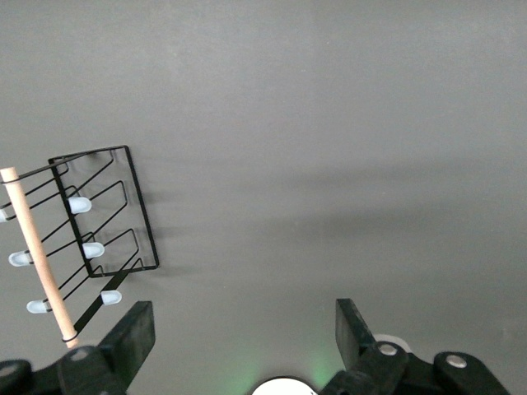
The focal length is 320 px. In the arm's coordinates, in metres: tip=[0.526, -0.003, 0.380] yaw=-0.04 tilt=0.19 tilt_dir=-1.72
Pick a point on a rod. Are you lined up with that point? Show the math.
Rod: pixel (10, 176)
Spot straight below the gripper: (264, 174)
Gap right in the image ≈ -0.280 m
Gap up in the image ≈ 0.039 m
Image right, in the arm's axes = (cos(yaw), sin(yaw)) = (cos(-0.04), sin(-0.04)) = (0.999, -0.040)
Image up, in the arm's axes = (-sin(yaw), cos(yaw)) = (0.040, 0.999)
Move = gap right × image right + gap up × image up = -0.280 × (0.999, -0.040) + 0.039 × (0.040, 0.999) = (-0.278, 0.050) m
Goal = tip + move = (0.526, -0.003) + (-0.278, 0.050) = (0.248, 0.047) m
Distance to move = √((-0.278)² + 0.050²) = 0.282 m
Lined up (within 0.02 m)? 0.282 ≥ 0.02, so no
